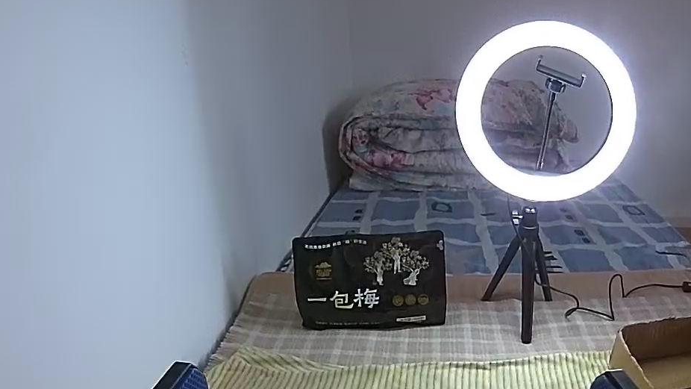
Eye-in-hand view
Input: Set the gripper width for the black snack bag @ (369, 281): how wide is it?
Output: ~0.148 meters
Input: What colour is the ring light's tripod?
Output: The tripod is black.
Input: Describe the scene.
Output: A lit ring light on a small tripod and a printed packet stand on a bed covered with patterned cloths. A folded floral quilt lies behind them, and part of an open cardboard box shows at the lower right. A plain wall runs along the left side.
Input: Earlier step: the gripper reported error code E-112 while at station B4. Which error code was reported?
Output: E-112
Input: Please tell me the depth of the black snack bag @ (369, 281) as seen from the camera.
Output: ~0.710 meters
